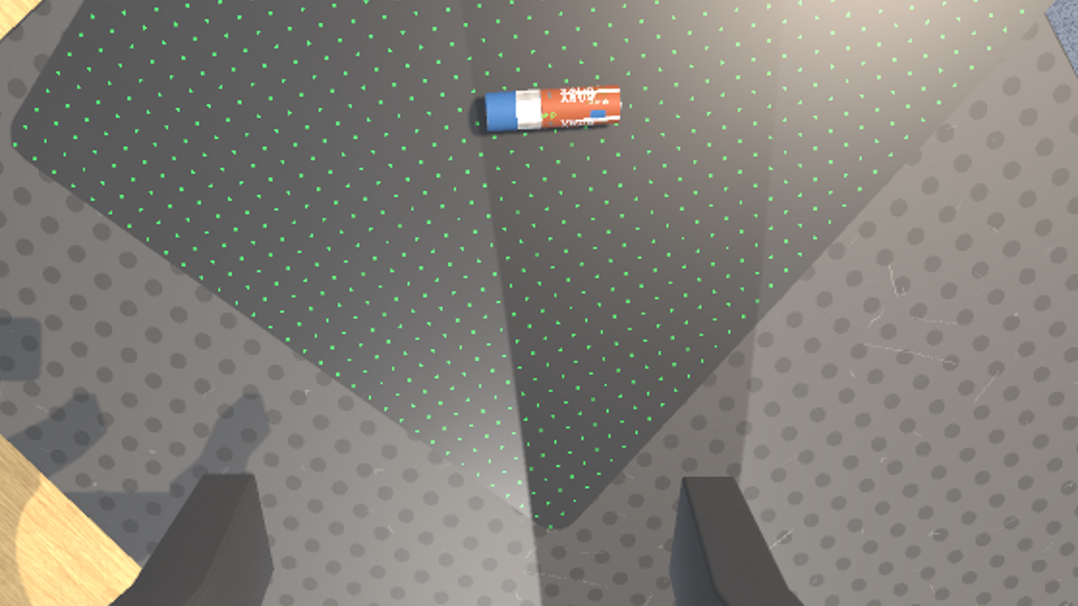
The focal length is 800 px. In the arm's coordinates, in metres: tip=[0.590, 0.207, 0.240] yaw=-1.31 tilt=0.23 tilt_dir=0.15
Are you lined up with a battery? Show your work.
Battery: at (553, 107)
Spot straight below the gripper: (485, 240)
Offset right in the image ≈ 0.034 m
Offset up in the image ≈ 0.068 m
Image right, in the arm's axes = (cos(yaw), sin(yaw)) = (cos(-1.31), sin(-1.31)) = (0.258, -0.966)
Image up, in the arm's axes = (-sin(yaw), cos(yaw)) = (0.966, 0.258)
Move = offset right × image right + offset up × image up = 0.034 × (0.258, -0.966) + 0.068 × (0.966, 0.258) = (0.074, -0.015) m
Target = tip + move = (0.590, 0.207) + (0.074, -0.015) = (0.664, 0.192) m
Length of the move = √(0.074² + (-0.015)²) = 0.076 m
Lined up (within 0.02 m)? 0.076 ≥ 0.02, so no
